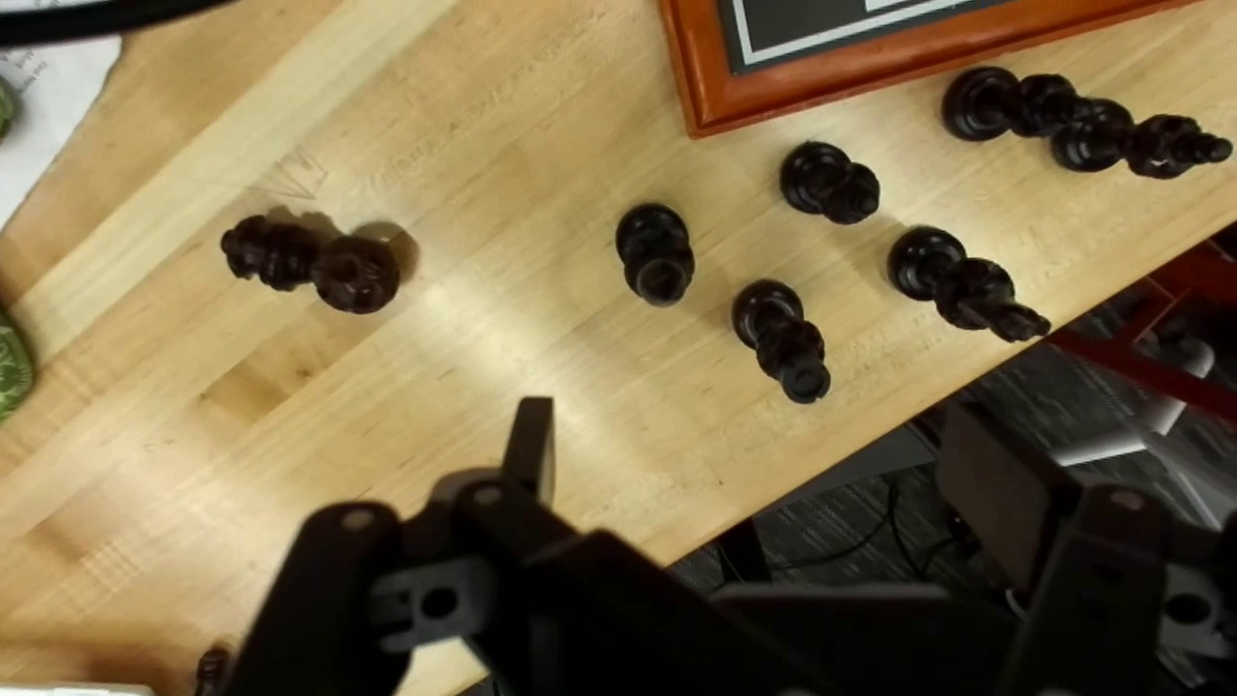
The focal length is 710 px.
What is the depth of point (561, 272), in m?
0.31
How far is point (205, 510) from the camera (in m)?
0.35
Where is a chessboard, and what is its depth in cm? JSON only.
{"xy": [775, 56], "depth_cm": 26.0}
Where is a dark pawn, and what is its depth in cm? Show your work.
Position in the image: (775, 332)
Opposite edges: (757, 360), (812, 323)
Size in the image = sqrt((812 - 757)**2 + (360 - 323)**2) = 66 px
Real size ~ 2.4 cm
Distance = focal length * real size / size in the image = 710 * 2.4 / 66 = 25.8 cm
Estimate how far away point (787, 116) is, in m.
0.28
